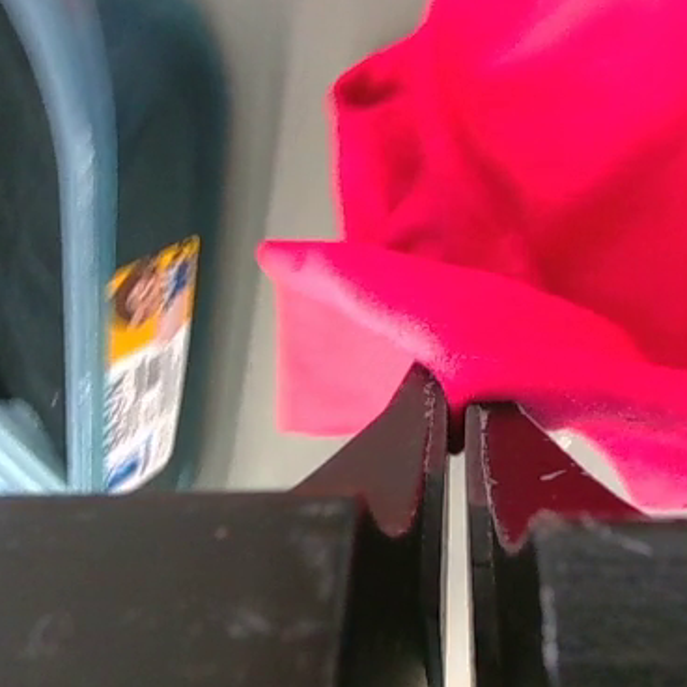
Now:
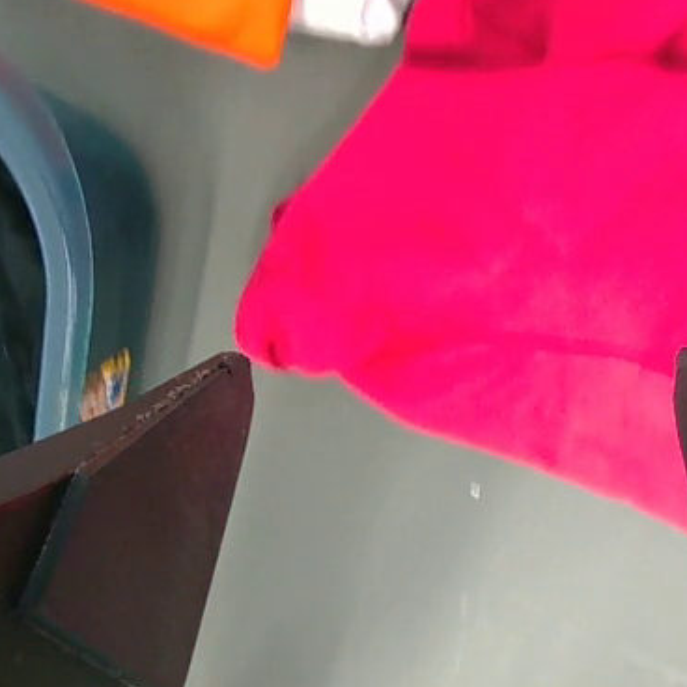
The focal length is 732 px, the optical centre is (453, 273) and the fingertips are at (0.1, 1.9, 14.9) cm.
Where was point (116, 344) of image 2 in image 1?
[185, 231]
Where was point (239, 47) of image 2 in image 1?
out of view
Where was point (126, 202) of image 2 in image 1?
[191, 71]
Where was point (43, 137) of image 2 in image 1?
out of view
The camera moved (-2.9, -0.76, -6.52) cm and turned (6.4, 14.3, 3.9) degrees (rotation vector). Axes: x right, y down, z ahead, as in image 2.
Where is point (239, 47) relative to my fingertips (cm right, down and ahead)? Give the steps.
Same point in image 1: out of view, so can't triangulate
Depth by eye ~ 25.3 cm
Right of the camera = (x - centre x) * depth / focal length = (239 - 453) * 25.3 / 732 = -7.4 cm
Down from the camera = (y - centre y) * depth / focal length = (47 - 273) * 25.3 / 732 = -7.8 cm
From the fingertips = (right, down, depth) - fingertips = (-7.4, -7.8, 25.3) - (0.1, 1.9, 14.9) = (-7.5, -9.7, 10.4) cm
Between the fingers? no
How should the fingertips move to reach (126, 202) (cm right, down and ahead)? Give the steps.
Same point in image 1: (191, 71)
Lens distortion: small
With the camera's turn undone = (191, 71) rotated by (-6.4, -14.3, -3.9) degrees = (-43, 163)
Disparity in x = -43 - 126 = -169 px
Pixels from centre = -43 - 453 = -496 px
Depth = (focal length * move right - pixels from centre * move ahead) / disparity = (732 * (-2.9) - (-496) * (-6.52)) / (-169) = (-2122.8 - 3233.92) / (-169) = -5356.72 / (-169) = 31.7 cm
Right of the camera = (x - centre x) * depth / focal length = (126 - 453) * 31.7 / 732 = -14.2 cm
Down from the camera = (y - centre y) * depth / focal length = (202 - 273) * 31.7 / 732 = -3.1 cm
From the fingertips = (right, down, depth) - fingertips = (-14.2, -3.1, 31.7) - (0.1, 1.9, 14.9) = (-14.3, -5.0, 16.8) cm
Between the fingers? no
